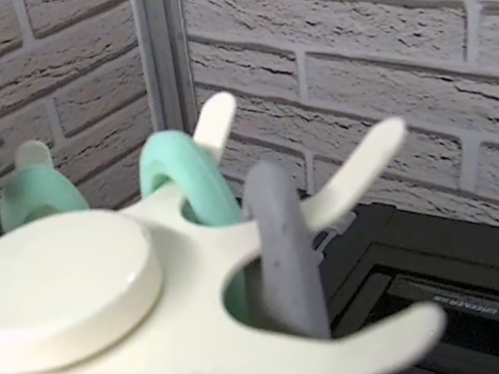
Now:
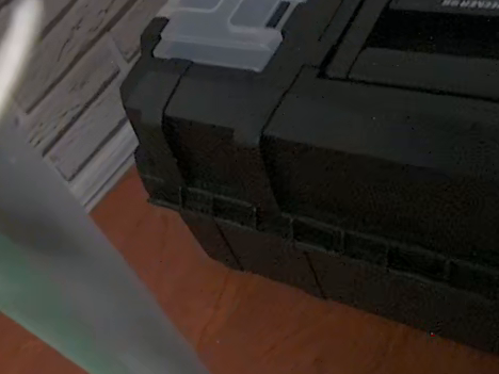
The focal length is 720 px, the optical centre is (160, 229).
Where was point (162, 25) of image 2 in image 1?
hidden
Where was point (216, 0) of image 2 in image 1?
hidden
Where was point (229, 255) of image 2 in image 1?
out of view
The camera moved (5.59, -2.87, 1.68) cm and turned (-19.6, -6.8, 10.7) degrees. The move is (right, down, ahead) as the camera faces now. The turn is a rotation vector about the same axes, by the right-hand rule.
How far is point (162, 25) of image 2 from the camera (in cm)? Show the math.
Same point in image 1: hidden, so can't triangulate
Depth by eye: about 46.9 cm
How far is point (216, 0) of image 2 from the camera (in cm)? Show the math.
Same point in image 1: hidden, so can't triangulate
Depth by eye: about 46.4 cm
